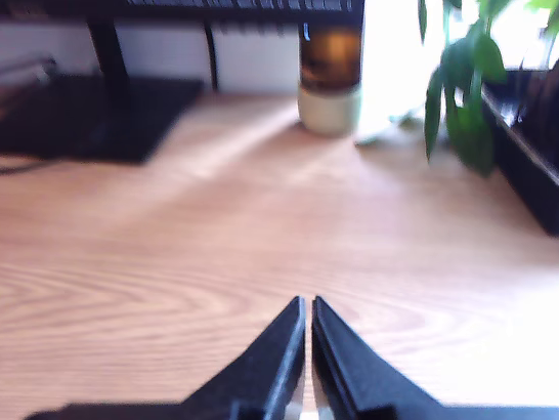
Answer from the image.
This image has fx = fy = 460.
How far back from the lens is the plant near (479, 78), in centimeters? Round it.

36 centimeters

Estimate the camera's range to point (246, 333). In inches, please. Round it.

10 inches

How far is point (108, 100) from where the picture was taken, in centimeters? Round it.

50 centimeters

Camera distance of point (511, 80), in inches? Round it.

19 inches

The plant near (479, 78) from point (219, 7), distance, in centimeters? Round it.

21 centimeters

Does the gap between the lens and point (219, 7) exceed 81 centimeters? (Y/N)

N

